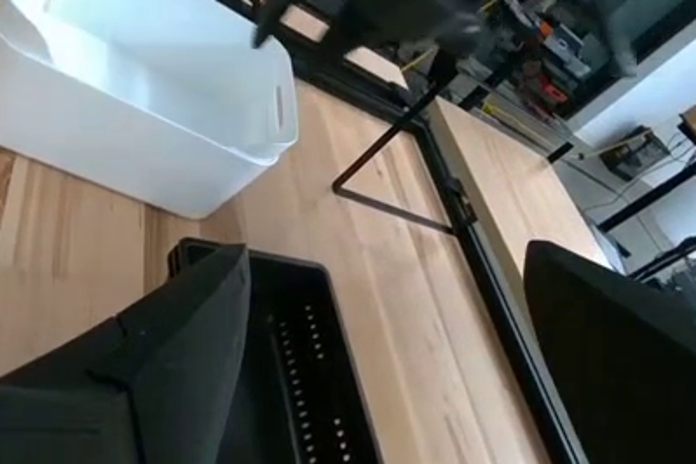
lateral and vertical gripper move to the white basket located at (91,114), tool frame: left by 16.3 centimetres, down by 3.4 centimetres
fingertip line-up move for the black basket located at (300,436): left by 3.5 centimetres, down by 22.2 centimetres
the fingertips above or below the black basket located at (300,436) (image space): above
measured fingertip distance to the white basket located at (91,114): 29.0 centimetres
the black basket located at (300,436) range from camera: 34.7 centimetres
